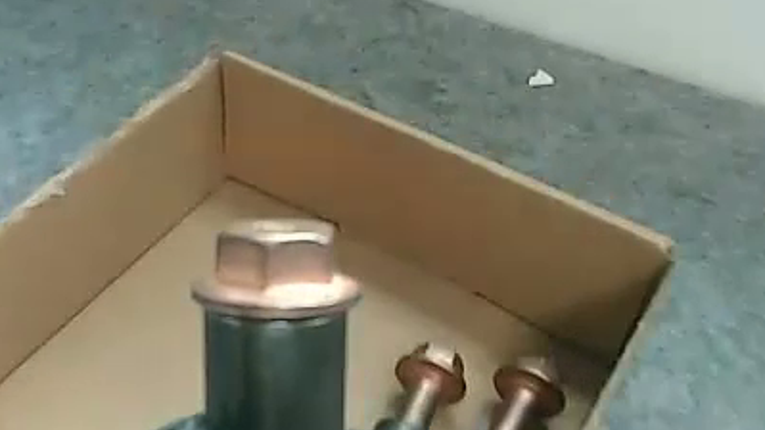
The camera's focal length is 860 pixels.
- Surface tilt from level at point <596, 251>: 88 degrees
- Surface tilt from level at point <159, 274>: 2 degrees
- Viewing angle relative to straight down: 46 degrees
